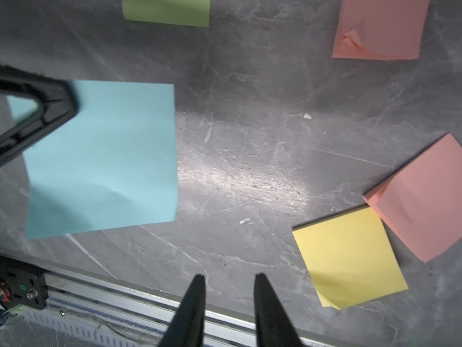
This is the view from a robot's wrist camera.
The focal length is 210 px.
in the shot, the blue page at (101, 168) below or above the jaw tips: above
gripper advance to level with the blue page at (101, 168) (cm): 3.9
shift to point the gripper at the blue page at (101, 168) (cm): 6.7 left and 3.5 up
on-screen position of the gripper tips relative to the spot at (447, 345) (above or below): above
